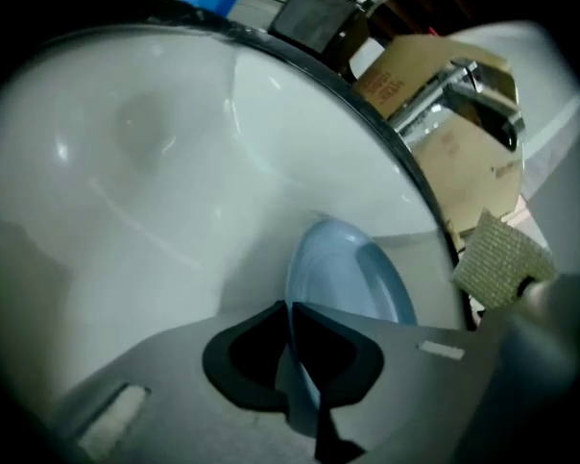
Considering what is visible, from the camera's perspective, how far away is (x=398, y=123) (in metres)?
0.139

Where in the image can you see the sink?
(150, 182)

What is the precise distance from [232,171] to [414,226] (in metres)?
0.302

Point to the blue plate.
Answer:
(347,277)

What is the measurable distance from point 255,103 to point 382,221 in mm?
235

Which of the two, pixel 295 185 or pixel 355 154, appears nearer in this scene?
pixel 355 154

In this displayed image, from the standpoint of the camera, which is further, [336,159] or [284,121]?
[336,159]

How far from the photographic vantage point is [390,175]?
0.155 m

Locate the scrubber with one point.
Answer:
(499, 259)

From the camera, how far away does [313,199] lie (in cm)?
18.9

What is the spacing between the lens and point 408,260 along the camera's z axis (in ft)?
0.779

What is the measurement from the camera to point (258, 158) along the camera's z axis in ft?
0.499

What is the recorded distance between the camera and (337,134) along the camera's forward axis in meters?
0.128

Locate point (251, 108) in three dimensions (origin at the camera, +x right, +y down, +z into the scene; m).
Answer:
(-0.037, -0.120, 0.112)

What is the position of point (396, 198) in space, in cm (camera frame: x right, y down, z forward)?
(15.2, -4.8, 17.9)

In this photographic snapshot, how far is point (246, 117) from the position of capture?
11.9cm

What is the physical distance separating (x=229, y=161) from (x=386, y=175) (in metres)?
0.185

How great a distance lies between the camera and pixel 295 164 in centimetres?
15.7

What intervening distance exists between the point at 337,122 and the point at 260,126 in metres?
0.077
